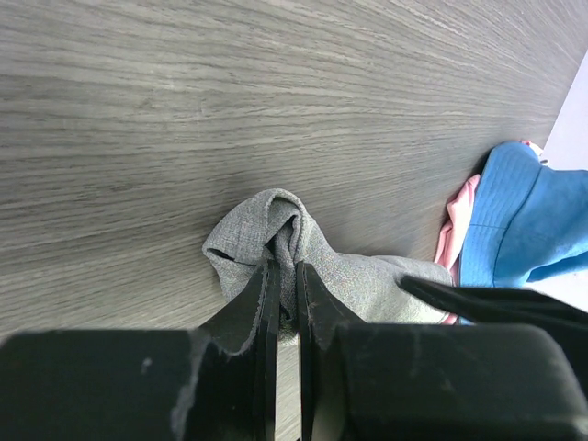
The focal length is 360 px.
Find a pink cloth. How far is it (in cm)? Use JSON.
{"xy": [452, 236], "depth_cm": 36.9}
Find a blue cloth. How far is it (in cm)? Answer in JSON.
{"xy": [527, 233], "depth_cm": 36.8}
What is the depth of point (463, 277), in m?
0.39
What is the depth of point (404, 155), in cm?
25.0
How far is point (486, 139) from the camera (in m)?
0.38
